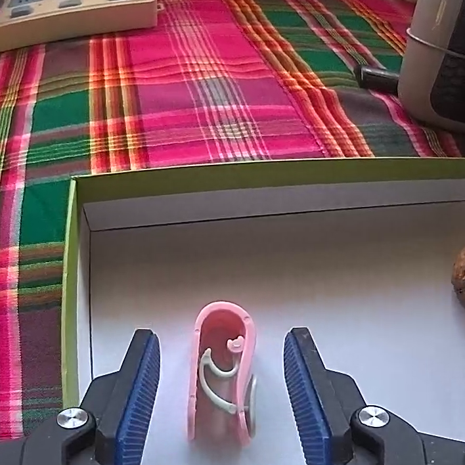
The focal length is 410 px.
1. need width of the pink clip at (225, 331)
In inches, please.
approximately 0.8 inches
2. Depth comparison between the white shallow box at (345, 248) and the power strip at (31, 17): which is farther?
the power strip
